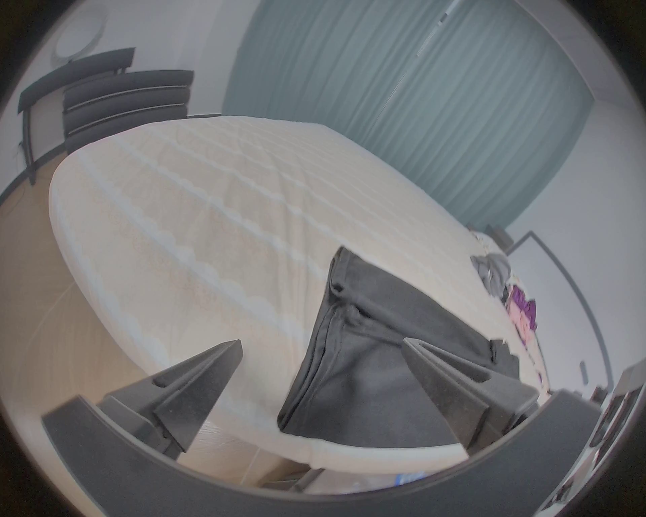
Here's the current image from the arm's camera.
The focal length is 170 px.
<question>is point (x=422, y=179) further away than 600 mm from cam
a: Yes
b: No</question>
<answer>a</answer>
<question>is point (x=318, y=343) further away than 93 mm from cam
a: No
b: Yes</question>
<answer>b</answer>
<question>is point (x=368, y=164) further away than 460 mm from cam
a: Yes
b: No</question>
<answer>a</answer>
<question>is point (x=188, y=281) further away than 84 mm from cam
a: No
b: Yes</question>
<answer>b</answer>
